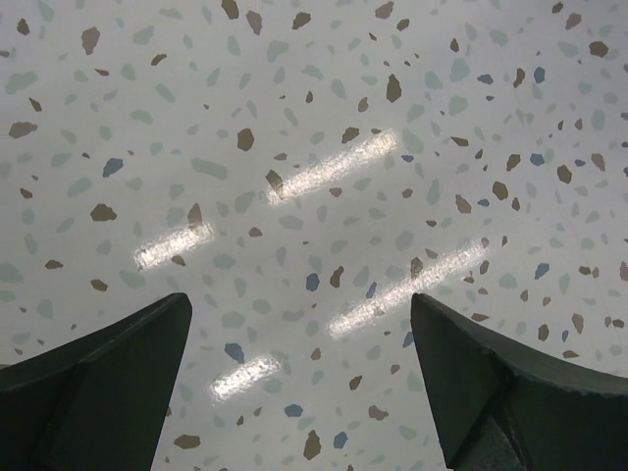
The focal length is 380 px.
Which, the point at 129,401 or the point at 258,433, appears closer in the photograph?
the point at 129,401

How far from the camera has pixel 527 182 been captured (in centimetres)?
36.5

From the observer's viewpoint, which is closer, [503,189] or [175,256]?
[175,256]

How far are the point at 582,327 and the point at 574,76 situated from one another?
248 mm

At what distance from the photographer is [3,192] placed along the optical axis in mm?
298

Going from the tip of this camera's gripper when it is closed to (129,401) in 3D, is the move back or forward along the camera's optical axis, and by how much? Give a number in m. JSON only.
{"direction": "back", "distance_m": 0.049}

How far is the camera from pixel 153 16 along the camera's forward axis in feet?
1.025

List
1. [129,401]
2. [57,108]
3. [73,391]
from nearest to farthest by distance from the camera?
[73,391] → [129,401] → [57,108]

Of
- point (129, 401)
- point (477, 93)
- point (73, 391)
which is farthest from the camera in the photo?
point (477, 93)

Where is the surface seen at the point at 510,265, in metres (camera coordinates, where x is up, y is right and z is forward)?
(-0.026, 0.182, 0.364)

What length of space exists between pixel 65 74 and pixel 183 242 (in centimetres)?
16.4

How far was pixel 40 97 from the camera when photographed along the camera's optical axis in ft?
0.986

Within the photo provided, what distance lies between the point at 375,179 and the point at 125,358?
10.92 inches

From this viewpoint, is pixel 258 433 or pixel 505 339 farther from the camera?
pixel 258 433

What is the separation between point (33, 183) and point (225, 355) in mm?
207

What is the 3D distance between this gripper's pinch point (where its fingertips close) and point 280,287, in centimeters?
18.6

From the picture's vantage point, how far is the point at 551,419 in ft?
0.200

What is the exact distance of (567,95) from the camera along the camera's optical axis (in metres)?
0.370

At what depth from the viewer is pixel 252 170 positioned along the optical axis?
32.6 cm

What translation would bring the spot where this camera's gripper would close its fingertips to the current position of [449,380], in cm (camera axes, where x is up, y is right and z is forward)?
(-1.5, 4.4, -4.2)

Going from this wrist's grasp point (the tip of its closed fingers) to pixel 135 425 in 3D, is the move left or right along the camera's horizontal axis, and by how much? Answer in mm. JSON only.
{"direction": "left", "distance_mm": 42}

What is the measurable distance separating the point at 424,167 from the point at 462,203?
0.164ft

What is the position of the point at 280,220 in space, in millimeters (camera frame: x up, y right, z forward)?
(16, -35, 330)

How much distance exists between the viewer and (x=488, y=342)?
3.72 inches

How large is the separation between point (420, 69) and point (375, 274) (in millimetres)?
191

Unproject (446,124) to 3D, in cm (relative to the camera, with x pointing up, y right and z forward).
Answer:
(10.6, 11.7, 35.2)

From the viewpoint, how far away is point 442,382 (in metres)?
0.113
